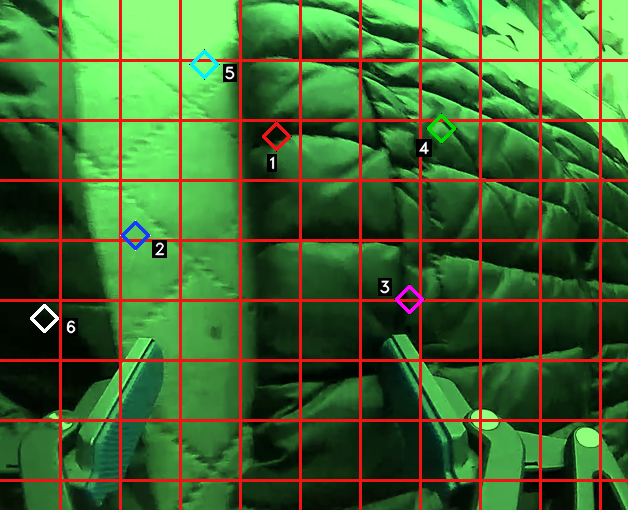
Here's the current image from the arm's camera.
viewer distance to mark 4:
7.0 inches
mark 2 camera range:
5.8 inches
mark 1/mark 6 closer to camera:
mark 6
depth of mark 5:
7.4 inches
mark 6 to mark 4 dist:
7.4 inches
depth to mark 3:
5.6 inches
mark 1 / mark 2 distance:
2.8 inches
